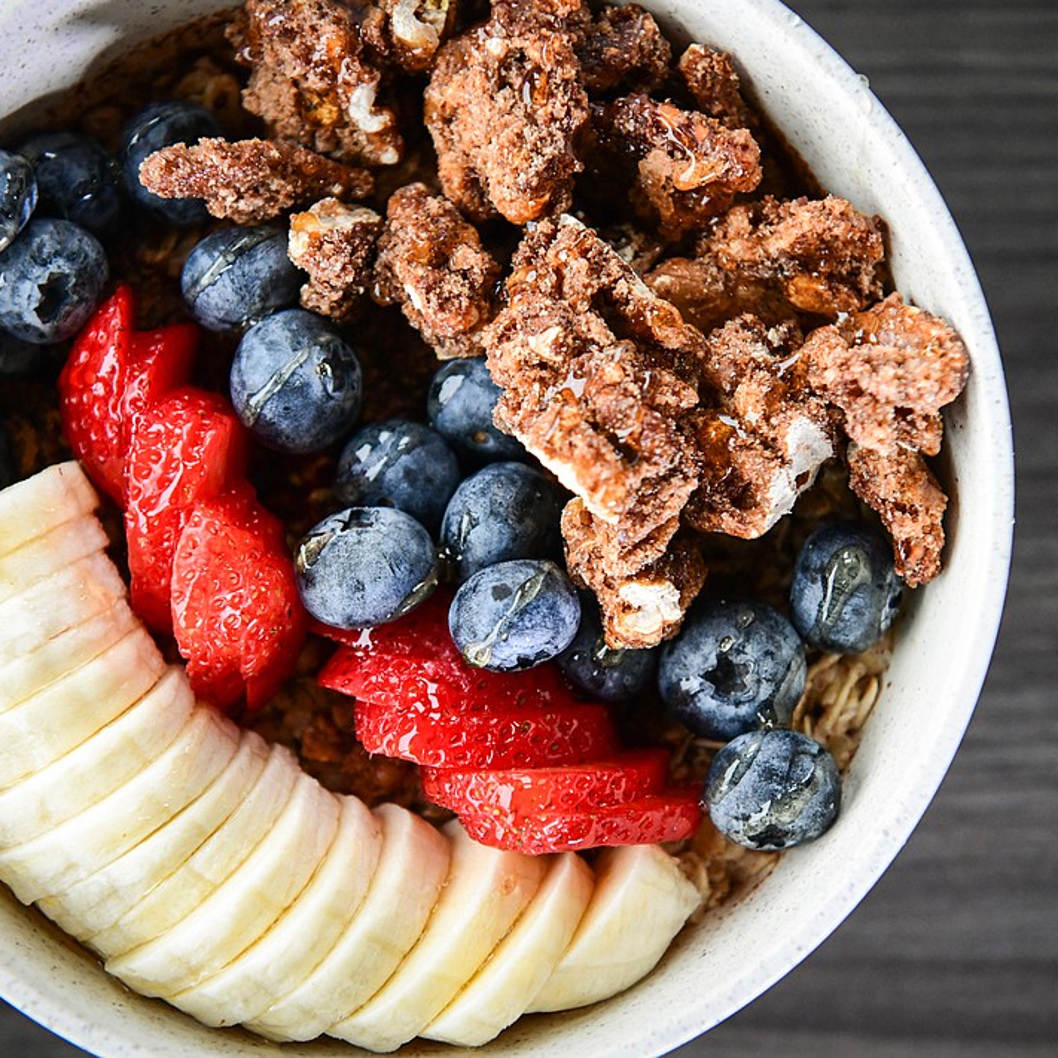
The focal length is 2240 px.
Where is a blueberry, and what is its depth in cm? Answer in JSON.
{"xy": [734, 668], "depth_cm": 25.7}
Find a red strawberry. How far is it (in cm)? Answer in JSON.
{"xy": [235, 597], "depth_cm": 25.4}
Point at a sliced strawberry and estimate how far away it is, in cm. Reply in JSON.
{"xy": [485, 735], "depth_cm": 25.7}
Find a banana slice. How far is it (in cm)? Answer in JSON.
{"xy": [85, 771], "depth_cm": 24.9}
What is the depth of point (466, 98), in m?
0.26
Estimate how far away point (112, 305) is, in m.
0.26
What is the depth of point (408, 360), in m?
0.27
